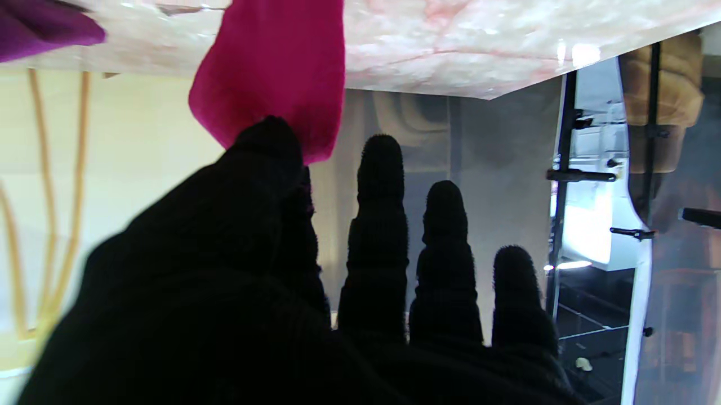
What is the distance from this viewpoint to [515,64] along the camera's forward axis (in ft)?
1.216

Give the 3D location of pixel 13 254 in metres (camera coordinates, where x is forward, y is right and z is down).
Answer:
(0.447, -0.520, 0.084)

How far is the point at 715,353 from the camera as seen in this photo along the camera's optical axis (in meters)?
0.850

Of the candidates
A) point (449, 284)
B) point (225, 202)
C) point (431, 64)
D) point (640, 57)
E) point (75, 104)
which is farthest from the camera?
point (640, 57)

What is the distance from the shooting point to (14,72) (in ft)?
1.440

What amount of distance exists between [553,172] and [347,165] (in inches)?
14.87

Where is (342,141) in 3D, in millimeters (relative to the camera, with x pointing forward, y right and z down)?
(520, -34, -97)

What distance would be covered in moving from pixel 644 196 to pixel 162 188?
110.0 centimetres

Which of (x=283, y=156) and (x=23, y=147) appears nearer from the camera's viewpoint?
(x=283, y=156)

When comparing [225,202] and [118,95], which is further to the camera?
[118,95]

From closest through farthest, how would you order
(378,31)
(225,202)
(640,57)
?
(225,202)
(378,31)
(640,57)

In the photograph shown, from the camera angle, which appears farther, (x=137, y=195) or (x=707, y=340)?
(x=707, y=340)

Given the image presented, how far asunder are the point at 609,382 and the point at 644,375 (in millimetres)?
90

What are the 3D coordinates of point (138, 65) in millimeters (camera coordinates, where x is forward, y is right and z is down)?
(423, -313, -185)

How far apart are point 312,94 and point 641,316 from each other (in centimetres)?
108.5

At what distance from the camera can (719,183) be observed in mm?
839

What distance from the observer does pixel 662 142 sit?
0.799 meters

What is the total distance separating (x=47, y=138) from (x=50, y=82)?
8.3 cm

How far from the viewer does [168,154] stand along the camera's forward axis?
1.586 ft

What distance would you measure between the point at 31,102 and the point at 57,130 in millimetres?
51

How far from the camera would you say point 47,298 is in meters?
0.452

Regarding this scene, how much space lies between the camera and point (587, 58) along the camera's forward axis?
0.340m

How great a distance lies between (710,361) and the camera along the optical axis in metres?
0.847
